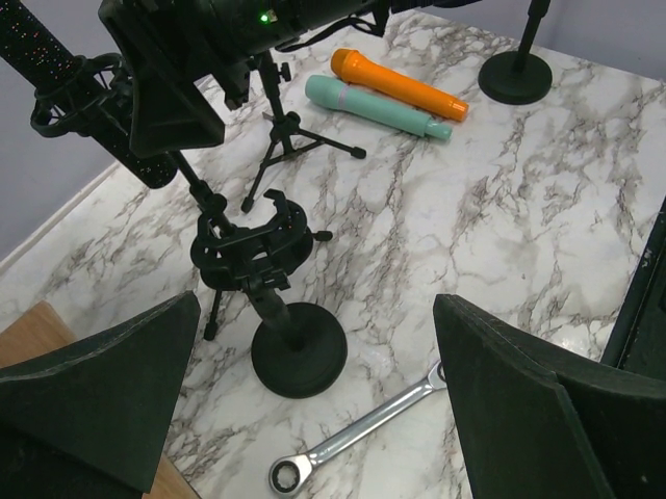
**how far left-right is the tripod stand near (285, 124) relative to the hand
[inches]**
2.4in left, more or less.

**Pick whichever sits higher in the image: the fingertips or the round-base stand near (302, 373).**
The fingertips are higher in the image.

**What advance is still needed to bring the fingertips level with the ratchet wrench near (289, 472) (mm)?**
12mm along the approach axis.

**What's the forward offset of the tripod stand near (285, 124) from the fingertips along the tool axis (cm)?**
40.5cm from the fingertips.

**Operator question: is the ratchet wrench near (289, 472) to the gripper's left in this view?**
yes

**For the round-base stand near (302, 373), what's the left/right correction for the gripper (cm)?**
3.0cm left.

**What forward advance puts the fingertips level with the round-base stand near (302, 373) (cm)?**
About 10.5cm along the axis.

